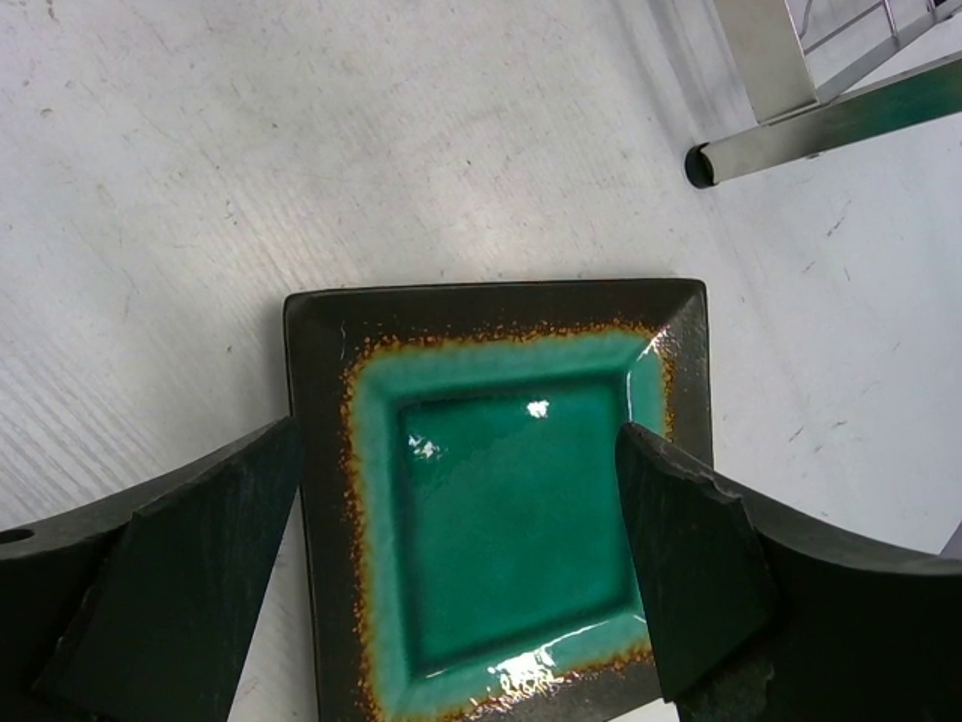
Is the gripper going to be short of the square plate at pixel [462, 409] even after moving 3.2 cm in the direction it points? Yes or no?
yes

